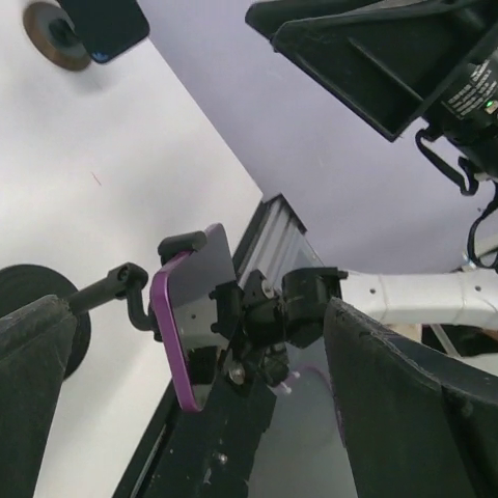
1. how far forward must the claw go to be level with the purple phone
Approx. 67 mm.
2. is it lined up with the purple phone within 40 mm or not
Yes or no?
No.
